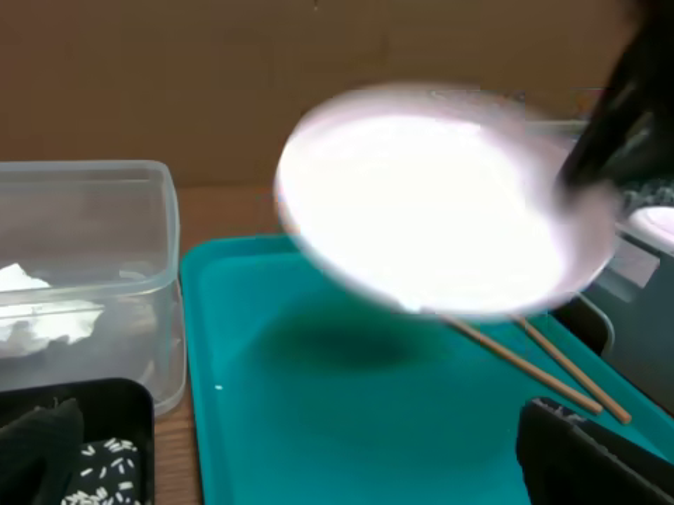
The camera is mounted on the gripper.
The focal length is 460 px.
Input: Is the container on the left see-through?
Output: Yes, it's clear.
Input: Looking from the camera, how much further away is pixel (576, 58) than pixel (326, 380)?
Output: 38.6 cm
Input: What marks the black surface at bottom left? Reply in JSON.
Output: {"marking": "small white flecks"}
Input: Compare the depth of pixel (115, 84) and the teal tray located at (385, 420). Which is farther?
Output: Pixel (115, 84)
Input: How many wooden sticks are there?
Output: There are two wooden sticks.
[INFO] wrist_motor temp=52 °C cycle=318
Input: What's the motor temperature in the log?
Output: The motor temperature is 52 °C.
